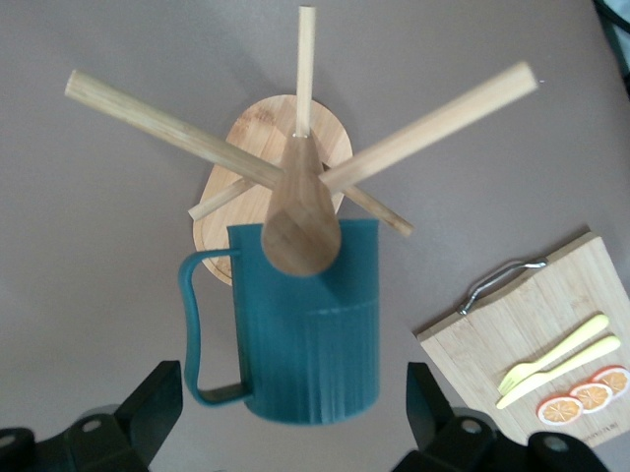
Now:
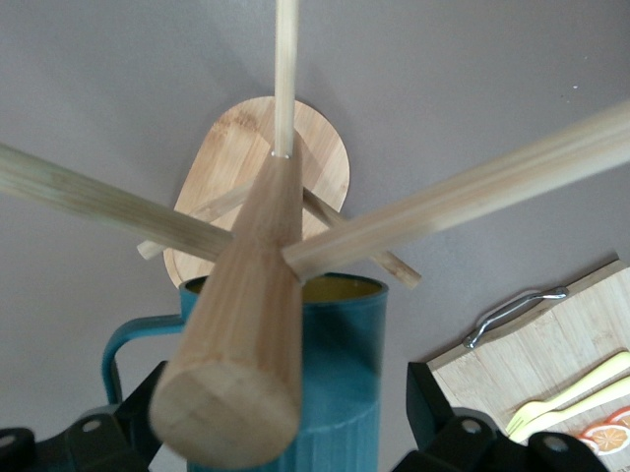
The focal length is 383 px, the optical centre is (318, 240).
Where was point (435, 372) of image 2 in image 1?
[433, 337]
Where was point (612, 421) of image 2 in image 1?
[594, 380]
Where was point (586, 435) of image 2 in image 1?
[571, 394]
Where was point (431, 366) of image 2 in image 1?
[429, 332]
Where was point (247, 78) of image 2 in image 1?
[265, 80]
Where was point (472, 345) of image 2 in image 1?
[465, 312]
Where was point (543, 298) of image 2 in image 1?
[526, 267]
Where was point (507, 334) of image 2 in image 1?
[495, 301]
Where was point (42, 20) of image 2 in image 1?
[96, 37]
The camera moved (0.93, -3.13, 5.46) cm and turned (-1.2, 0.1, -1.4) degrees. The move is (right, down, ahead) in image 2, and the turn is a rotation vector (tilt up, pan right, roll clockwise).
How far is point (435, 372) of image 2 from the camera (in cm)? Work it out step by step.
Match in image 1: (433, 337)
Lens distortion: small
Without the rotation = (433, 337) rotated by (1.2, -0.1, 1.4) degrees = (429, 331)
Parallax in y = 331 − 372 = -41 px
Pixels from centre = 331 − 240 = 91 px
Depth = (focal length × move down − pixels from centre × move ahead) / parallax = (383 × (-3.13) − 91 × 5.46) / (-41) = (-1198.79 − 496.86) / (-41) = -1695.65 / (-41) = 41.4 cm
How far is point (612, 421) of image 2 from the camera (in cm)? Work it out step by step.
Match in image 1: (594, 380)
Lens distortion: small
Without the rotation = (594, 380) rotated by (1.2, -0.1, 1.4) degrees = (588, 377)
Parallax in y = 377 − 421 = -44 px
Pixels from centre = 377 − 240 = 137 px
Depth = (focal length × move down − pixels from centre × move ahead) / parallax = (383 × (-3.13) − 137 × 5.46) / (-44) = (-1198.79 − 748.02) / (-44) = -1946.81 / (-44) = 44.2 cm
